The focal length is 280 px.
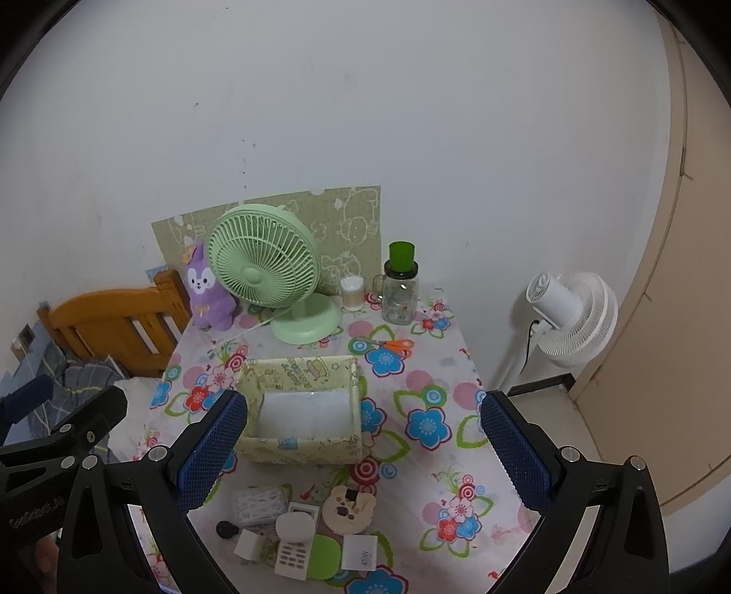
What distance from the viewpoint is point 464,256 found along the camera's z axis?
0.709 m

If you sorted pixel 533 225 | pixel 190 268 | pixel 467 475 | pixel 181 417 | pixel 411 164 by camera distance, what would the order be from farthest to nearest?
pixel 533 225, pixel 190 268, pixel 411 164, pixel 181 417, pixel 467 475

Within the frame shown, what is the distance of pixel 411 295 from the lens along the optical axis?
0.592m

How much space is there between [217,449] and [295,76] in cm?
61.4

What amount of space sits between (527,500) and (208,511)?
47.8 cm

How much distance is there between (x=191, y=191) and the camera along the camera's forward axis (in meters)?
0.528

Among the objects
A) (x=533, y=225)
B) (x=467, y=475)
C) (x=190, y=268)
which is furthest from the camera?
(x=533, y=225)

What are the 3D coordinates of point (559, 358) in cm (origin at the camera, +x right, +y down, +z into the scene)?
(53.4, 12.4, 62.3)

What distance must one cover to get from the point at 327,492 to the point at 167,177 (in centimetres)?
73.5

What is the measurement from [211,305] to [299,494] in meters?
0.474

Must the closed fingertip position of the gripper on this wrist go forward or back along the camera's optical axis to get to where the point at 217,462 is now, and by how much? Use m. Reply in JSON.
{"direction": "back", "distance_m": 0.050}

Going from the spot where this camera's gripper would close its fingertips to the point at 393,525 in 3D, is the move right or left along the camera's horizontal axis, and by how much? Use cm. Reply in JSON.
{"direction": "right", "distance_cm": 4.2}

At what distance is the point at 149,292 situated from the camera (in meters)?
0.640

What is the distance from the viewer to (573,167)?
0.534m

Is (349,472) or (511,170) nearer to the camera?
(349,472)

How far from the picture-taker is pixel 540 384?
1.226 meters

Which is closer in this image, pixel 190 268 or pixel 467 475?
pixel 467 475

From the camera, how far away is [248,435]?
0.403 m

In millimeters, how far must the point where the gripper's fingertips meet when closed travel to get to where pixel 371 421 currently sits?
364

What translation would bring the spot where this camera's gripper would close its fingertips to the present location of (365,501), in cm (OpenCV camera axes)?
(0.2, 23.9, 21.5)

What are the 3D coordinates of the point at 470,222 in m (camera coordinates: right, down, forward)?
(0.268, -0.226, 0.646)

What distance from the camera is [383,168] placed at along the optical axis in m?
0.553

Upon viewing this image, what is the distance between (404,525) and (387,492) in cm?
6.0

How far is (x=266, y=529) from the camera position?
31.1 centimetres

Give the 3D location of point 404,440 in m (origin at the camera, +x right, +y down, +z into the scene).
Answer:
(0.067, 0.210, 0.428)

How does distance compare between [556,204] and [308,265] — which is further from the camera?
[556,204]

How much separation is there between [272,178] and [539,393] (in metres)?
1.503
